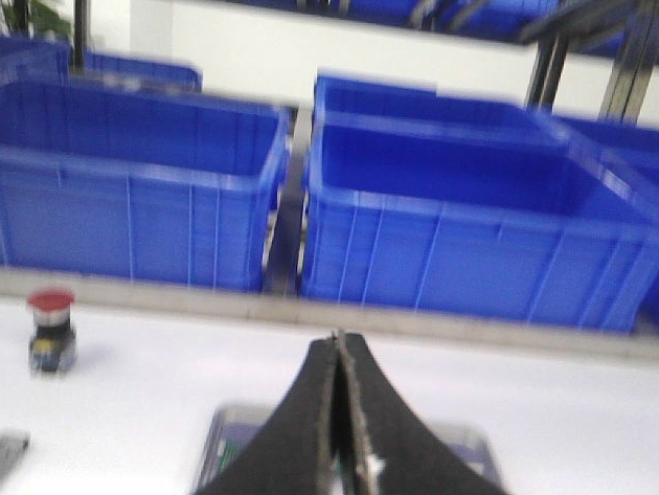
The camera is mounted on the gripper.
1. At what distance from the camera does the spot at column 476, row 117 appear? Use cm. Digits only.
113.7
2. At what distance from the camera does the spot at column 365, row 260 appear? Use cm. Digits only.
58.2
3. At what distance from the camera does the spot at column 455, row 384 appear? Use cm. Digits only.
55.5
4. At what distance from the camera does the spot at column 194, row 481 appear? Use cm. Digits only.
39.3
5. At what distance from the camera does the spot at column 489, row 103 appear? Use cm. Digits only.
112.8
